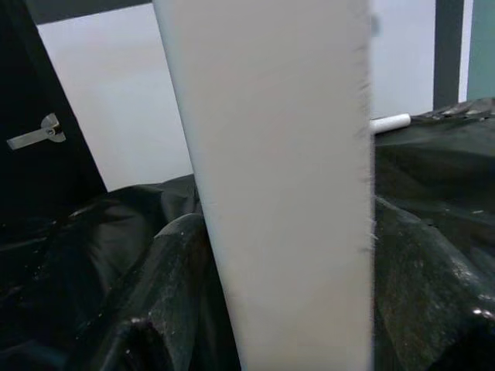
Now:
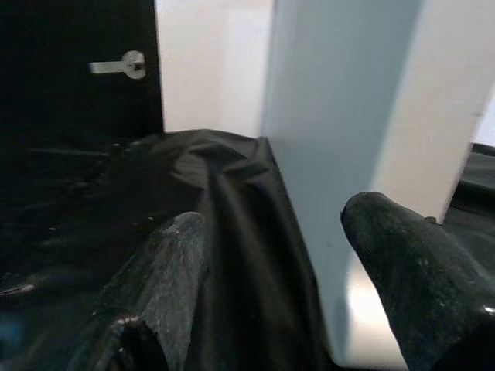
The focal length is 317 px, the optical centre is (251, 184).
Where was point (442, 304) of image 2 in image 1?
on the gripper
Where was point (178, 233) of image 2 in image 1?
on the gripper
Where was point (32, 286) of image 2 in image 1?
out of view
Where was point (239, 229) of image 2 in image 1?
hidden
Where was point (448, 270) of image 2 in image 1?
on the gripper
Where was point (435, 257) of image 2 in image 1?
on the gripper
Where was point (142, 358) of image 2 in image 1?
on the gripper
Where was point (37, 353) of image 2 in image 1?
out of view
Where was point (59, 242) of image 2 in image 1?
out of view
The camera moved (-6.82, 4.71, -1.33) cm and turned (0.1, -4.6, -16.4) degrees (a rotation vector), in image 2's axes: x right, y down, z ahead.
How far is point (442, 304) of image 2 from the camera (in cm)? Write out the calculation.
Match in image 1: it moves with the camera, so can't triangulate
Depth ≈ 6.0 cm
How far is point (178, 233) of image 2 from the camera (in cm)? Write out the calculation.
Match in image 1: it moves with the camera, so can't triangulate
Depth ≈ 8.1 cm
